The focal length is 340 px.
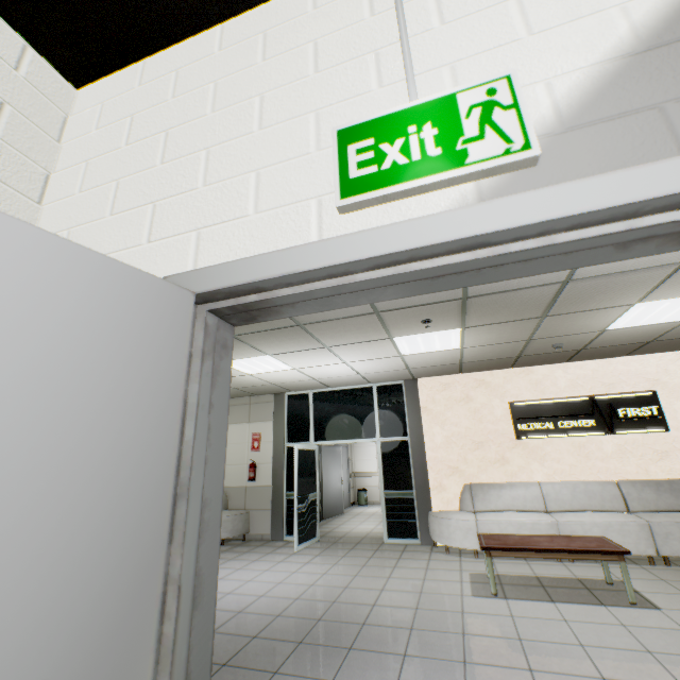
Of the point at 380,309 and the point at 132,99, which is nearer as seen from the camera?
the point at 132,99

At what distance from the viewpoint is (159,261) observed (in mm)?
1071

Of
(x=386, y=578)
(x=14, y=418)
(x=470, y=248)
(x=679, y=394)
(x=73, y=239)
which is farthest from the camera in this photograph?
(x=679, y=394)

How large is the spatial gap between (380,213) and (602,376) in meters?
7.65

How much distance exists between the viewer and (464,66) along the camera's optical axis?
0.93 metres

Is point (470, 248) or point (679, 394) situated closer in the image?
point (470, 248)

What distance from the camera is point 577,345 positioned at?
574 cm

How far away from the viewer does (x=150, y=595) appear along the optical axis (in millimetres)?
666

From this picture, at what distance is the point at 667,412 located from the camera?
611 centimetres

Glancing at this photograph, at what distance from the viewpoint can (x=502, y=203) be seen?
738mm

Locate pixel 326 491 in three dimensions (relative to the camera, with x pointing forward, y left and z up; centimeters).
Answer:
(1008, 39, -449)

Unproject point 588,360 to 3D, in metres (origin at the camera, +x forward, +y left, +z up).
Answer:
(6.74, -4.92, -0.41)

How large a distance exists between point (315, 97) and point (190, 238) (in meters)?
0.60

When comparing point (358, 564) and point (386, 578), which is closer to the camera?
point (386, 578)

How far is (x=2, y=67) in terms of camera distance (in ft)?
4.35

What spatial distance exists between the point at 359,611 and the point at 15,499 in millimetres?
4451

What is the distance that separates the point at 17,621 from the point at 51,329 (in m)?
0.46

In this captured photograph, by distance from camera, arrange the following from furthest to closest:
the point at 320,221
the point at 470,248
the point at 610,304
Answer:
1. the point at 610,304
2. the point at 320,221
3. the point at 470,248

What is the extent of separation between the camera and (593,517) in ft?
17.5

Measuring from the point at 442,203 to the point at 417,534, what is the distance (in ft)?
24.4

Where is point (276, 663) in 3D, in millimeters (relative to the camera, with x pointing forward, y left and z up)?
(2947, 548, -2805)

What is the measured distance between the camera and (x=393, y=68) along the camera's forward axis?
1011 mm

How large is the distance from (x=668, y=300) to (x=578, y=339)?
4.64ft
